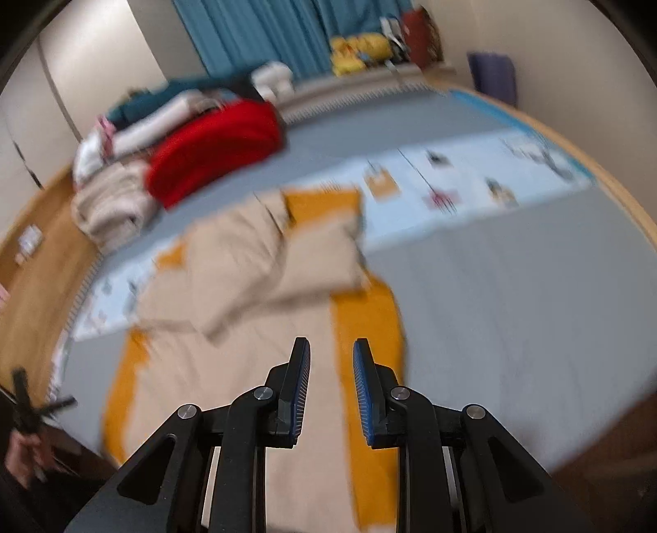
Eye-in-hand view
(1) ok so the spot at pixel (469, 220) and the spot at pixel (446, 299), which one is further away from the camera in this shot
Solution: the spot at pixel (469, 220)
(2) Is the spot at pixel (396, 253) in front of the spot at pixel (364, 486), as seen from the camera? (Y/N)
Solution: N
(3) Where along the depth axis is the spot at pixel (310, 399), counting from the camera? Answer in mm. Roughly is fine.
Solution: 287 mm
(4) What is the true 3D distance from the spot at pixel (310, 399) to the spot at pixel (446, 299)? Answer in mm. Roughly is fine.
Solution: 228 mm
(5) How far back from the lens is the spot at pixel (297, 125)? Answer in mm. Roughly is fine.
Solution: 1081 mm
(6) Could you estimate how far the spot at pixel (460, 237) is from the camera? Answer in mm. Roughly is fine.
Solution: 385 mm
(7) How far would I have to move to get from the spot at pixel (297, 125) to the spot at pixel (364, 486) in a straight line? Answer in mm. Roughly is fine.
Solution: 1332 mm
